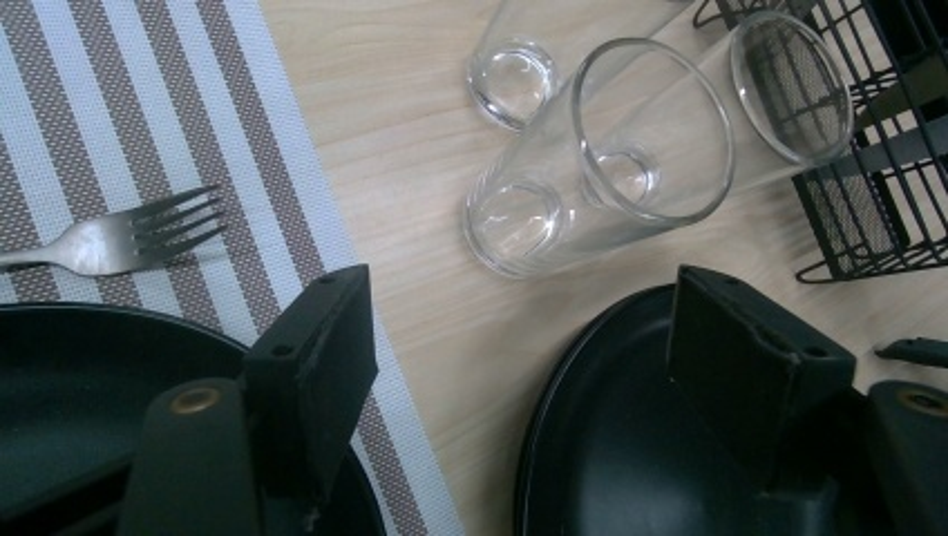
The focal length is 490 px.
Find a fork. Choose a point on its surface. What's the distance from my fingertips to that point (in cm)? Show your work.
Where the fingertips would meet: pixel (515, 300), depth ≈ 11.4 cm
Fork: pixel (117, 237), depth ≈ 18.3 cm
Forward = object depth - fingertip depth = 18.3 - 11.4 = 6.9 cm
Right of the fingertips ≈ -14.5 cm
Down from the fingertips ≈ -1.9 cm
Total distance = √(forward² + right² + down²) = √(6.9² + (-14.5)² + (-1.9)²) = 16.2 cm
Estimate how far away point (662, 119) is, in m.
0.178
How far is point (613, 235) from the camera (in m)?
0.157
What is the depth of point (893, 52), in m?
0.253
